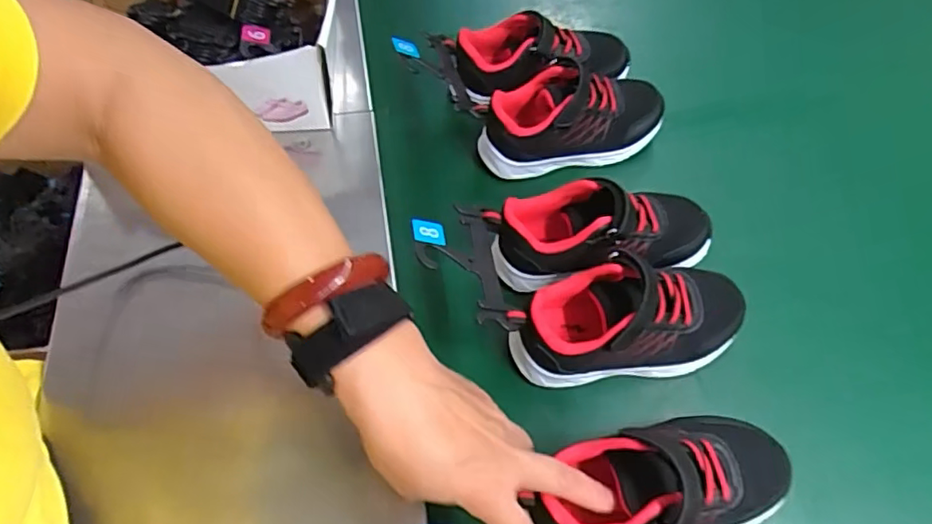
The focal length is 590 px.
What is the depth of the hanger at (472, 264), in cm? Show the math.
Edge pixels: (421, 242), (508, 331)
Actual span across the view ≈ 8.5 cm
Span in the image = √((508 - 421)² + (331 - 242)²) = 124 px
Depth = focal length · actual span / span in the image = 590 · 8.5 / 124 = 40.4 cm
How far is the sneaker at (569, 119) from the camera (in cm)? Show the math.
Edge pixels: (477, 137), (664, 106)
Actual span across the view ≈ 16.5 cm
Span in the image = √((664 - 477)² + (137 - 106)²) = 190 px
Depth = focal length · actual span / span in the image = 590 · 16.5 / 190 = 51.2 cm
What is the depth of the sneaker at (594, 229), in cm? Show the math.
Edge pixels: (491, 248), (708, 213)
Actual span across the view ≈ 16.7 cm
Span in the image = √((708 - 491)² + (248 - 213)²) = 220 px
Depth = focal length · actual span / span in the image = 590 · 16.7 / 220 = 44.8 cm
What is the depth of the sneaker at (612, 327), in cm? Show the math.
Edge pixels: (507, 335), (745, 311)
Actual span across the view ≈ 17.2 cm
Span in the image = √((745 - 507)² + (335 - 311)²) = 239 px
Depth = focal length · actual span / span in the image = 590 · 17.2 / 239 = 42.5 cm
